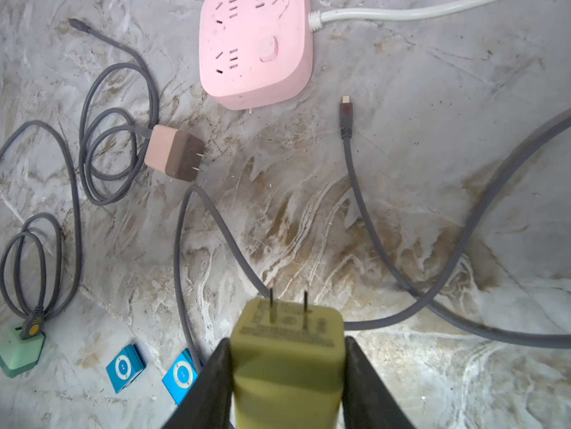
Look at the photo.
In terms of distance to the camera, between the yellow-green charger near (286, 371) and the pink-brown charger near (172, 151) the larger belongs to the pink-brown charger.
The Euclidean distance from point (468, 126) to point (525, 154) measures 4 centimetres.
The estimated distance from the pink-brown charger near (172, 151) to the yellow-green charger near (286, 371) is 20 centimetres.
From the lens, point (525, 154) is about 15 centimetres away.
